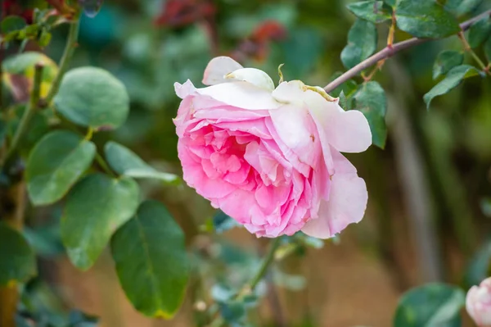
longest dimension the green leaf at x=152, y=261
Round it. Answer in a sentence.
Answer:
The length of the green leaf at x=152, y=261 is about 0.06 m.
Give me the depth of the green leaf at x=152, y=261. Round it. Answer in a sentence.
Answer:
The green leaf at x=152, y=261 sits 0.45 m from the camera.
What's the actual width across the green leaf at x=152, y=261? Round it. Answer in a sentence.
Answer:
The true width of the green leaf at x=152, y=261 is 0.03 m.
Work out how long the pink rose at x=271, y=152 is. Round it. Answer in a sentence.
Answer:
Tip to tip, the pink rose at x=271, y=152 measures about 0.09 m.
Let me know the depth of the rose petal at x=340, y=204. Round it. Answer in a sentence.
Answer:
The depth of the rose petal at x=340, y=204 is 0.36 m.
